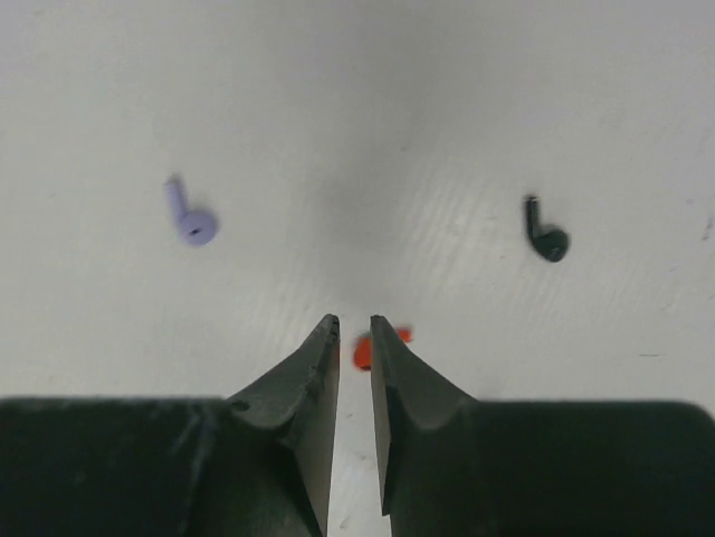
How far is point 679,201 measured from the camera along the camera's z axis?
20.1cm

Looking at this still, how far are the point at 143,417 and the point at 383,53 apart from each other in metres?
0.19

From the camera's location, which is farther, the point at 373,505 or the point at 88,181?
the point at 373,505

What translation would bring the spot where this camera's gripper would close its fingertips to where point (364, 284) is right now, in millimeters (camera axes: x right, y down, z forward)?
(4, -11, 66)

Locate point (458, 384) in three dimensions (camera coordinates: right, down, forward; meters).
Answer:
(0.053, 0.060, 0.231)

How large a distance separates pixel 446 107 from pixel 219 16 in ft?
0.34

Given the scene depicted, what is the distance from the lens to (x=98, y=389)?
235mm

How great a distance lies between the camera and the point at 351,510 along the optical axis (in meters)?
0.26

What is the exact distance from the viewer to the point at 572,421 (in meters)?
0.03

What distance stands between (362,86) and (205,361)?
0.518ft

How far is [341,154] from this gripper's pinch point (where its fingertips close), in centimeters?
8.6

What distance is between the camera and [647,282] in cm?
21.3

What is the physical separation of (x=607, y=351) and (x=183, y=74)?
245mm

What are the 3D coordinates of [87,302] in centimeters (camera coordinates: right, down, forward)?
(-13.9, 1.6, 22.0)

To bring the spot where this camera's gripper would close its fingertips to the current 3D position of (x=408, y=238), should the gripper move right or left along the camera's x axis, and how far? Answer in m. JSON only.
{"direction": "right", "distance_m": 0.025}

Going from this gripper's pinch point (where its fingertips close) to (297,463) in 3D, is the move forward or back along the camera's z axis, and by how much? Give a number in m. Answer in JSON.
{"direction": "back", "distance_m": 0.097}

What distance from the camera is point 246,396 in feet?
0.27

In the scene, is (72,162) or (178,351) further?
(178,351)

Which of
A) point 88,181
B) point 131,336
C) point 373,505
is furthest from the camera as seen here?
point 373,505

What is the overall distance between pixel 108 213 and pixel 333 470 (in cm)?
18.1

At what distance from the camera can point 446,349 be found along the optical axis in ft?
0.74

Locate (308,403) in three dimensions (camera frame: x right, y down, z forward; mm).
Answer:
(-9, 23, 77)

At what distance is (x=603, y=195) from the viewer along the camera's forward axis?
7.91 inches

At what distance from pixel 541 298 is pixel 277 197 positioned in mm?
138

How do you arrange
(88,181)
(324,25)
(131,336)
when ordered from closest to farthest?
(324,25)
(88,181)
(131,336)

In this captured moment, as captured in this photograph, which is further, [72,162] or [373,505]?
[373,505]

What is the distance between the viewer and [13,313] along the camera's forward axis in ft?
0.73
